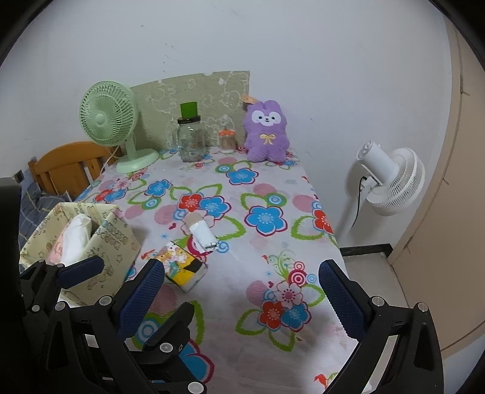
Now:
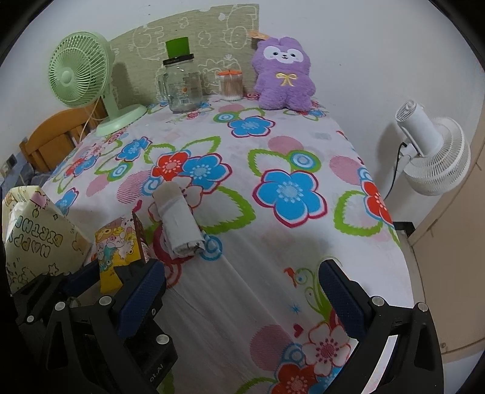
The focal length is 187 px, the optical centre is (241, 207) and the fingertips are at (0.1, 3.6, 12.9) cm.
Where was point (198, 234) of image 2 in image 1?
[215, 240]
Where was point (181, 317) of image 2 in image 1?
[207, 281]
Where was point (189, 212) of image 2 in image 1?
[209, 229]
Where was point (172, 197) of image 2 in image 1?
[197, 221]
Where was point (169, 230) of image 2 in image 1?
[199, 238]
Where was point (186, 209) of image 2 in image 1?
[207, 227]
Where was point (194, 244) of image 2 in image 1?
[214, 244]
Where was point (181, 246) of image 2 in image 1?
[207, 244]
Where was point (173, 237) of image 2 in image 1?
[201, 241]
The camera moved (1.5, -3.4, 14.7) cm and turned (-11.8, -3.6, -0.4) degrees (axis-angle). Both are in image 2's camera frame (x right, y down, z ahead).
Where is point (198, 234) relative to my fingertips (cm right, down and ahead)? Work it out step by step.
Same point in image 1: (215, 240)
Lens distortion: small
Without the rotation = (215, 240) rotated by (11.8, 3.6, 0.4) degrees = (227, 201)
Shift in y = 201 − 234 = -33 px
Pixels from centre = 201 − 207 = -6 px
Depth = (focal length × move down − pixels from centre × move ahead) / shift = (187 × (-3.4) − (-6) × 14.7) / (-33) = (-635.8 − (-88.2)) / (-33) = -547.6 / (-33) = 16.6 cm
Right of the camera = (x − centre x) × depth / focal length = (198 − 241) × 16.6 / 187 = -3.8 cm
Down from the camera = (y − centre y) × depth / focal length = (234 − 207) × 16.6 / 187 = 2.4 cm
From the fingertips = (right, down, depth) − fingertips = (-3.8, 2.4, 16.6) − (0.1, 3.6, 12.9) = (-3.9, -1.2, 3.7) cm
Between the fingers? no
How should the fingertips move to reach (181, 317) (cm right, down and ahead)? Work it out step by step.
Same point in image 1: (207, 281)
Lens distortion: too large to triangulate
Depth ≈ 12.2 cm
Right of the camera ≈ -4.7 cm
Down from the camera ≈ 8.5 cm
From the fingertips = (right, down, depth) − fingertips = (-4.7, 8.5, 12.2) − (0.1, 3.6, 12.9) = (-4.8, 4.9, -0.7) cm
Between the fingers? no
